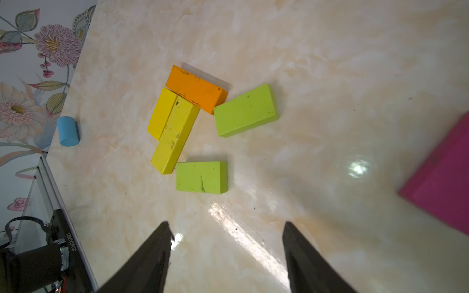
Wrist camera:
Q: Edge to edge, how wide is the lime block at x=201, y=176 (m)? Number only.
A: 0.029
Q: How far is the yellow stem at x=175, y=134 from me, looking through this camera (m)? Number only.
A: 0.198
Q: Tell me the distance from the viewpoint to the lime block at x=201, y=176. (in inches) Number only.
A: 6.8
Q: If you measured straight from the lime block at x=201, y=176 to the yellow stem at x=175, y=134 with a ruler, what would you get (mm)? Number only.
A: 62
